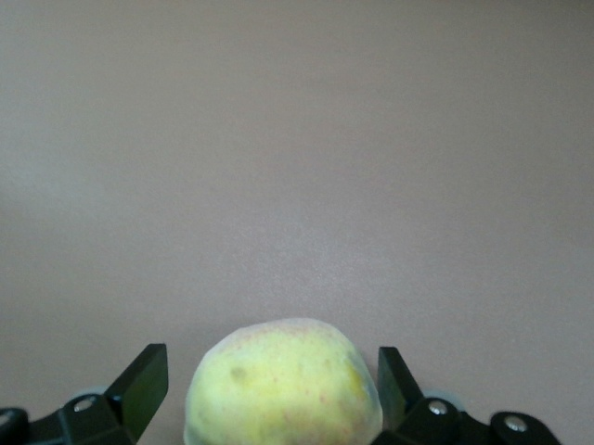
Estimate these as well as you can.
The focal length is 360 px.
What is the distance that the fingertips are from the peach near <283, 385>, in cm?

That's about 2.4 cm.

